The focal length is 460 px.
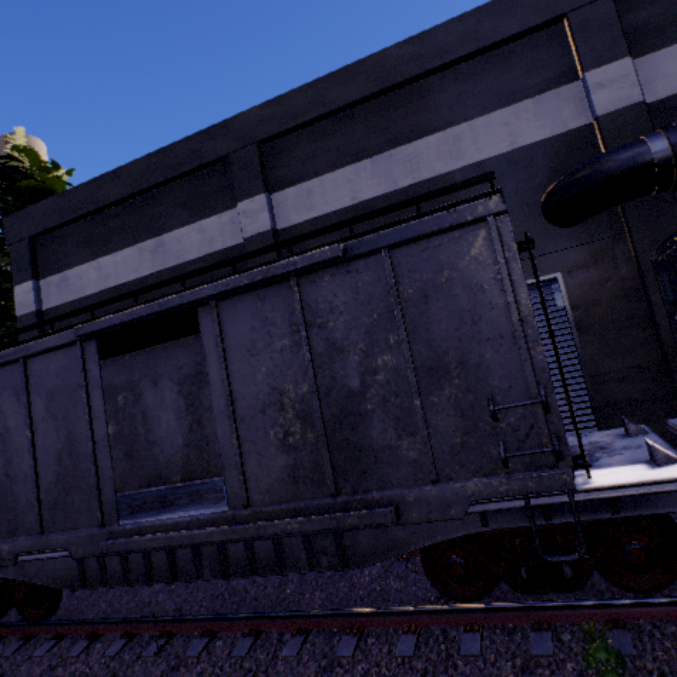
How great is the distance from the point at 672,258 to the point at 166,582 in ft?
28.3

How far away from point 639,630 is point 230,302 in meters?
6.20

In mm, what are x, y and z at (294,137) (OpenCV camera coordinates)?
(-1142, -5435, 12172)

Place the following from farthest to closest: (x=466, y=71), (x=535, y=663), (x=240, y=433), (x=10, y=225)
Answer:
1. (x=10, y=225)
2. (x=466, y=71)
3. (x=240, y=433)
4. (x=535, y=663)

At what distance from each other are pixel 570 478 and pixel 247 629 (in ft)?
16.2

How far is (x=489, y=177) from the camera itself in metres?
5.48

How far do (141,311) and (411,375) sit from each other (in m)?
4.20

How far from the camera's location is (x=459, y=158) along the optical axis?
10294 mm

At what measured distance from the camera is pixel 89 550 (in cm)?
766

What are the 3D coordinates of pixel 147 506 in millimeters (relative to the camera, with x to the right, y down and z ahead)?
(-3347, 2968, 8733)

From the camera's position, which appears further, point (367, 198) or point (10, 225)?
point (10, 225)

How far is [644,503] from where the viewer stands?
4610 millimetres

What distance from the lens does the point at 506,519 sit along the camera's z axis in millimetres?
5207

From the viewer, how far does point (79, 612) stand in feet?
30.6

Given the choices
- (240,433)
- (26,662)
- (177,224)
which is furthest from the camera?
(177,224)

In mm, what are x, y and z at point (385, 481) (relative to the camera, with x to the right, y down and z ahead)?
(604, 1731, 5665)

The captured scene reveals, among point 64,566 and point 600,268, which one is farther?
point 600,268

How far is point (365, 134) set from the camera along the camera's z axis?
37.1ft

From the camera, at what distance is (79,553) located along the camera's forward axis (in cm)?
774

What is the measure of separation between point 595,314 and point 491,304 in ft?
17.6

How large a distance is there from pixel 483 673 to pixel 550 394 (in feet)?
9.72

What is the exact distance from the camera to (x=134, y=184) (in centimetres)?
1414

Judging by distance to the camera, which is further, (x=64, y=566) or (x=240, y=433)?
(x=64, y=566)
